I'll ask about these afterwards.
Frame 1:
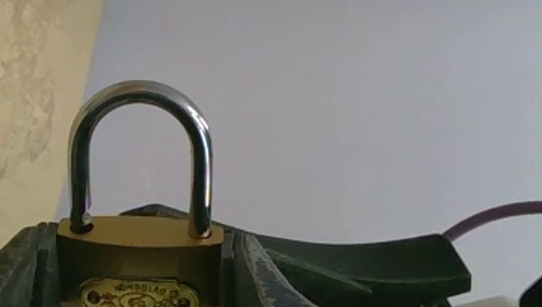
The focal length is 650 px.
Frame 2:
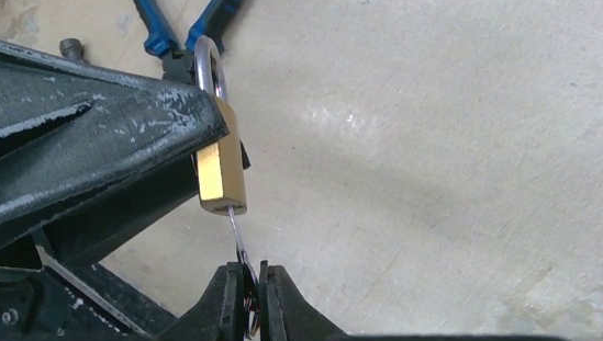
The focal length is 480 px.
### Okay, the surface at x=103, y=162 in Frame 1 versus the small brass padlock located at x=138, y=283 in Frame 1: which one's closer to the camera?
It looks like the small brass padlock located at x=138, y=283 in Frame 1 is nearer.

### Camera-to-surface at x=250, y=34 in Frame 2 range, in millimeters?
It's roughly 313 millimetres from the lens.

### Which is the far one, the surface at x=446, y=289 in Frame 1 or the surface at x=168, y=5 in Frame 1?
The more distant is the surface at x=168, y=5 in Frame 1.

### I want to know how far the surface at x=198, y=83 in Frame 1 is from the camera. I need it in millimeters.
I'd estimate 762 millimetres.

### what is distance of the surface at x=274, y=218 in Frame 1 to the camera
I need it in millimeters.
Roughly 738 millimetres from the viewpoint.

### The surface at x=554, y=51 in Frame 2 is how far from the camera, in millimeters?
The surface at x=554, y=51 in Frame 2 sits about 247 millimetres away.

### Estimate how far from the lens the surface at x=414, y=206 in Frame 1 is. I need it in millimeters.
The surface at x=414, y=206 in Frame 1 sits about 741 millimetres away.

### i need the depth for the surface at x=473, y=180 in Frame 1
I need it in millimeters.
Roughly 746 millimetres.

